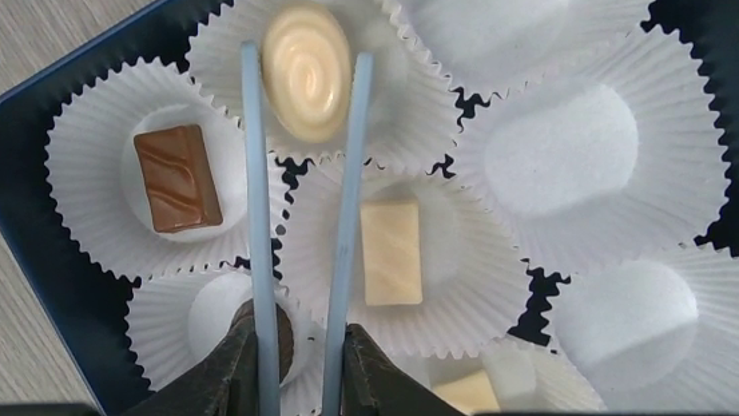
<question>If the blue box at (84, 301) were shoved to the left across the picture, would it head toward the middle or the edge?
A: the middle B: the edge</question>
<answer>B</answer>
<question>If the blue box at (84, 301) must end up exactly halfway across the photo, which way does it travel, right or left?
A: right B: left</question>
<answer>A</answer>
